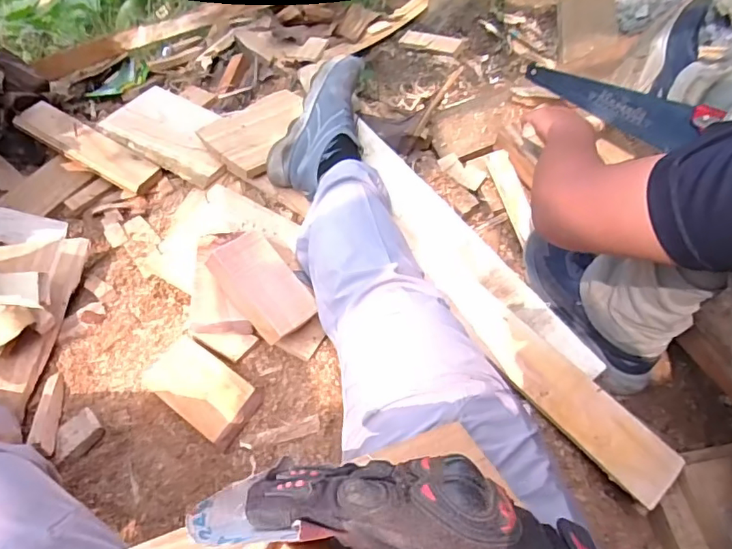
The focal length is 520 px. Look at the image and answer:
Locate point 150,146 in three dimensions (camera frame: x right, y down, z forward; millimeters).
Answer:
(-454, -269, 1072)

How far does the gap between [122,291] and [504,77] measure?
3.233ft

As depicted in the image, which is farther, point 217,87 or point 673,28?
point 217,87

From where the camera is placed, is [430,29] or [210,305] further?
[430,29]

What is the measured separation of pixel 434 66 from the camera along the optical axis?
1.306 metres

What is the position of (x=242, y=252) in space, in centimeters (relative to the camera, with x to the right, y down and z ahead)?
(-17.9, -3.3, 74.4)

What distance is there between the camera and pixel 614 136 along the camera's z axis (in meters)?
1.022

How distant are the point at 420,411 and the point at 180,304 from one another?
19.32 inches

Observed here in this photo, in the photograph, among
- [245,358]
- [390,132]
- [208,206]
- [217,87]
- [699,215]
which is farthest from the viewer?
[217,87]

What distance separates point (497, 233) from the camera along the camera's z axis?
3.132ft

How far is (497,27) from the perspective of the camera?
4.342 ft

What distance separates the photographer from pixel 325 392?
75.6cm

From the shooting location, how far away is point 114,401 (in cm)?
76.6

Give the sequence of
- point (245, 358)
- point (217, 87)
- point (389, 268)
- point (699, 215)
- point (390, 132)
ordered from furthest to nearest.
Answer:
point (217, 87), point (390, 132), point (245, 358), point (389, 268), point (699, 215)

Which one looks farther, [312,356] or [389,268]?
[312,356]

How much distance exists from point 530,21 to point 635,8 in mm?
270

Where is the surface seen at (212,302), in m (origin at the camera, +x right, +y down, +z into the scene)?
(-0.227, 0.041, 0.755)

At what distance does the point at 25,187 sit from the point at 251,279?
0.684 metres

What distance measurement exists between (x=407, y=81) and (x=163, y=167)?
2.054ft

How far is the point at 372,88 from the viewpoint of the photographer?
1.277 m

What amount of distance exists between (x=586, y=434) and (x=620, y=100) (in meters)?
0.567

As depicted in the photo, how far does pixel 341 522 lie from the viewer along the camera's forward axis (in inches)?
9.96

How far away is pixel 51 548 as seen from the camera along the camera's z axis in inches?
14.47
